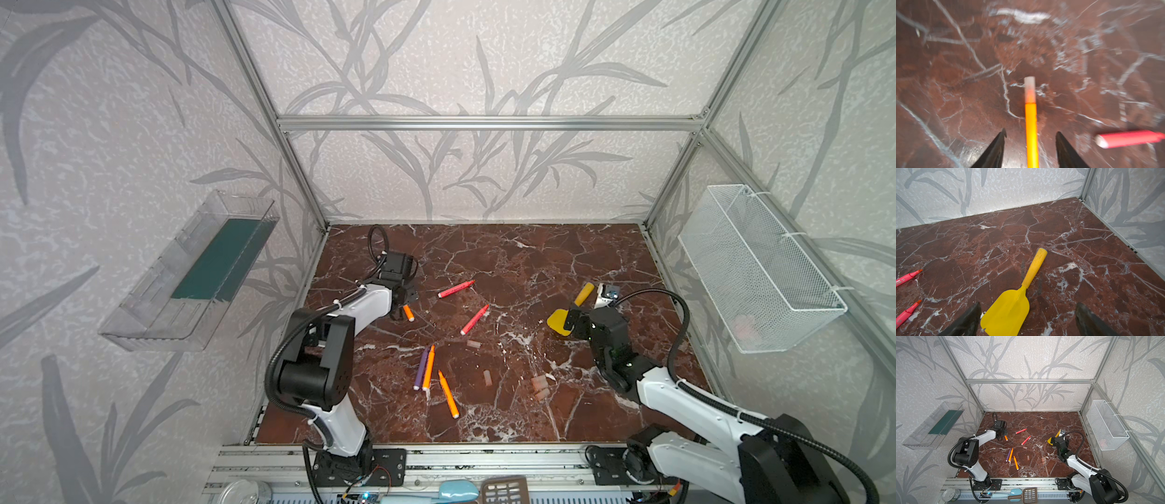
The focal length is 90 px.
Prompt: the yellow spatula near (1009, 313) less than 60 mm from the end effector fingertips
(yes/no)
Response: no

